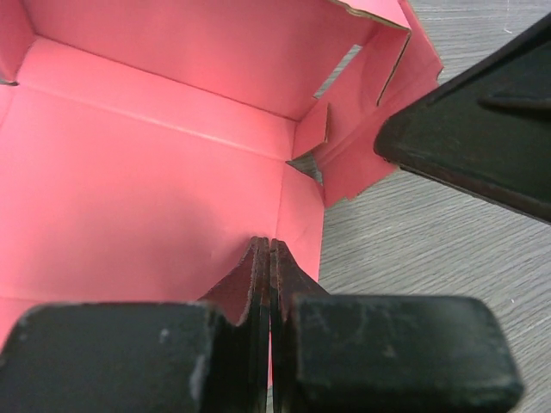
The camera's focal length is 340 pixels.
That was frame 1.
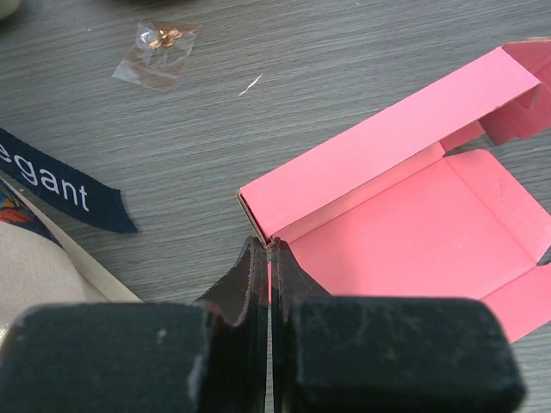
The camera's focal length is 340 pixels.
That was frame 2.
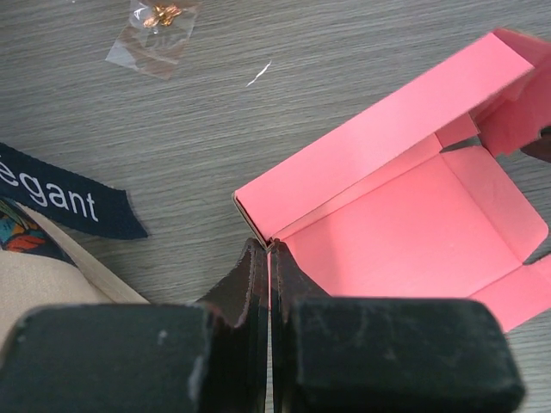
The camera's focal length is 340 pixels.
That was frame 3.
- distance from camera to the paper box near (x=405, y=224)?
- 198 mm
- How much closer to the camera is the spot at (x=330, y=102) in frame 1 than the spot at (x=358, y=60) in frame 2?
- 101 mm
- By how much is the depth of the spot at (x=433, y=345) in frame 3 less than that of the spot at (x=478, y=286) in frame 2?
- 149 mm
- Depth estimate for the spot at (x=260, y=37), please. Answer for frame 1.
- 127 mm
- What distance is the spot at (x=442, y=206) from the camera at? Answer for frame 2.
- 197 mm
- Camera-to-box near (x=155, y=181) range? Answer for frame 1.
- 142 mm
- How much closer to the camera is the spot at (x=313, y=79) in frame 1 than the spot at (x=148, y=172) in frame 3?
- 84 mm
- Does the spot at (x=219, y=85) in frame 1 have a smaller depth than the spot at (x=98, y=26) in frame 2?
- yep
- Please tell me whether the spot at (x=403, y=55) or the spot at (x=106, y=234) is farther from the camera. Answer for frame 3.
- the spot at (x=403, y=55)
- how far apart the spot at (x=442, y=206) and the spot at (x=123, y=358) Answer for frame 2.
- 201 mm
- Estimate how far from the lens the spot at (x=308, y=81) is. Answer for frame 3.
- 233 mm
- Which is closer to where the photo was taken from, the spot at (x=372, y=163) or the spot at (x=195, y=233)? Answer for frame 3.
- the spot at (x=372, y=163)
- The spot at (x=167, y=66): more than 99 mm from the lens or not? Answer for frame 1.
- yep
